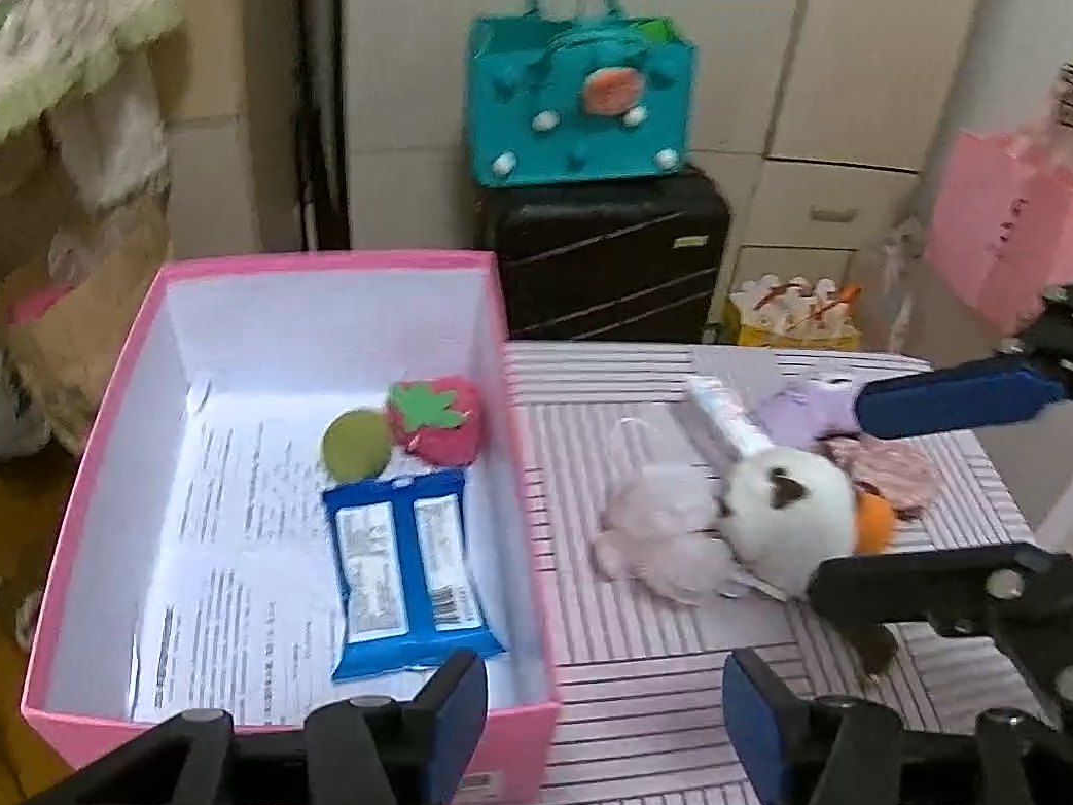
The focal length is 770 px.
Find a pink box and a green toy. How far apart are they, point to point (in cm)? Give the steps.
Pink box: pixel (190, 588), depth ≈ 37.7 cm
Green toy: pixel (357, 449), depth ≈ 43.4 cm
Offset across the image ≈ 11.3 cm
Depth offset = 43.4 − 37.7 = 5.7 cm
Total distance = √(offset across the image² + depth offset²) = √(11.3² + 5.7²) = 12.7 cm
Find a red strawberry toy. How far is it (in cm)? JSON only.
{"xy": [436, 420], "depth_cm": 44.6}
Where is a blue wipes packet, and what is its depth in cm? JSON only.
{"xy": [396, 532], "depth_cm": 40.8}
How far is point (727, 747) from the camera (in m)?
0.371
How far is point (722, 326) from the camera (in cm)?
147.9
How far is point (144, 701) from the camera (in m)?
0.325
